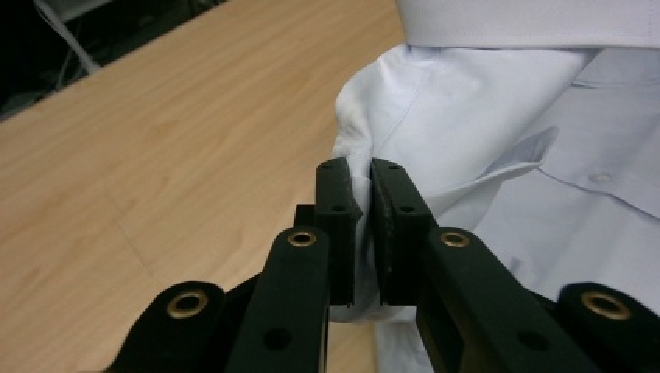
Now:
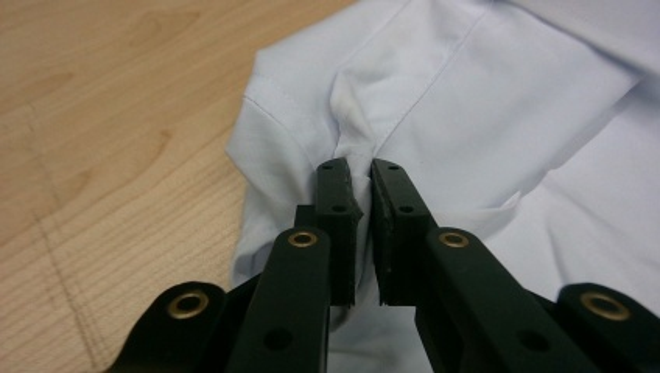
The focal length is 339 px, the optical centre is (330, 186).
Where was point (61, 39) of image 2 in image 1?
[114, 145]
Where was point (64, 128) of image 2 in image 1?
[121, 184]
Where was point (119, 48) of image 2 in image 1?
[141, 144]
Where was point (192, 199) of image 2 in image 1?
[179, 202]
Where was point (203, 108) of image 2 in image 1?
[182, 163]
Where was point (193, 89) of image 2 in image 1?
[177, 156]
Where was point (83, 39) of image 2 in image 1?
[124, 143]
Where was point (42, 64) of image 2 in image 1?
[107, 158]
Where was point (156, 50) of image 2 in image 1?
[159, 142]
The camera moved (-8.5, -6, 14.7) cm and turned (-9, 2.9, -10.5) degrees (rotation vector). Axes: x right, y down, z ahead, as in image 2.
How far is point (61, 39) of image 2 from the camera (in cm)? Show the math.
In image 1: (114, 145)
Lens distortion: small
Corrected for the turn = (114, 145) rotated by (9, -2.9, 10.5) degrees = (96, 43)
Shift in x = 96 - 61 = 35 px
Pixels from centre = 96 - 330 = -234 px
Depth = (focal length × move right - pixels from centre × move ahead) / shift = (339 × (-8.5) - (-234) × 14.7) / 35 = (-2881.5 - (-3439.8)) / 35 = 558.3 / 35 = 16.0 cm
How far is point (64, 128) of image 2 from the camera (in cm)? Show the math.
In image 1: (121, 184)
Lens distortion: small
Corrected for the turn = (121, 184) rotated by (9, -2.9, 10.5) degrees = (101, 87)
Shift in y = 87 - 128 = -41 px
Pixels from centre = 87 - 186 = -99 px
Depth = (focal length × move down - pixels from centre × move ahead) / shift = (339 × (-6) - (-99) × 14.7) / (-41) = (-2034 - (-1455.3)) / (-41) = -578.7 / (-41) = 14.1 cm
